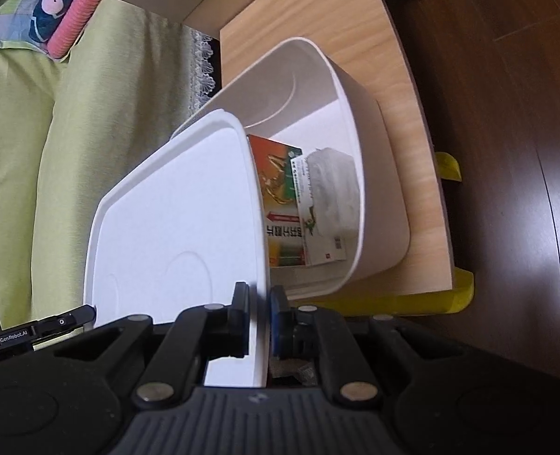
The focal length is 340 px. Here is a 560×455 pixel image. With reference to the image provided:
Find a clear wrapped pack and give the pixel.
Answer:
(335, 184)

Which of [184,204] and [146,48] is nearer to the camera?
[184,204]

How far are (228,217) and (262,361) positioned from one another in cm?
7.4

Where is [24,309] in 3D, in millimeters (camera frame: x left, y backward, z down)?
(779, -832, 269)

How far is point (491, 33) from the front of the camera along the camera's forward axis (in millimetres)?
413

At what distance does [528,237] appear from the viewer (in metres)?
0.374

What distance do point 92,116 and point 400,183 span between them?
1.744ft

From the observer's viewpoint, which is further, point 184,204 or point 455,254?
point 455,254

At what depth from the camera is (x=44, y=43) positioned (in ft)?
2.985

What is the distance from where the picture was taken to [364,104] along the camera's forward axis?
29.9 cm

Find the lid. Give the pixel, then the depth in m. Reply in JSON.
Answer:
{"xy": [181, 217], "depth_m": 0.205}

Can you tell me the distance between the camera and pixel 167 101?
0.665 metres

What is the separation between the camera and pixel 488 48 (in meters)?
0.418

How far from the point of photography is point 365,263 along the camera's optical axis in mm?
246

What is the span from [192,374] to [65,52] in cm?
133.7

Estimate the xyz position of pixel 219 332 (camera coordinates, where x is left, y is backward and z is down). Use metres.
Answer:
(0.017, -0.095, 0.030)

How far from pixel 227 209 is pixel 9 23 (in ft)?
4.572

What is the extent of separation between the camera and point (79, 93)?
1.863 feet

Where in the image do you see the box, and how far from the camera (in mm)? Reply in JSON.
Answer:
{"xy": [377, 189], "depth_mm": 265}

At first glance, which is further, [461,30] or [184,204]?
[461,30]
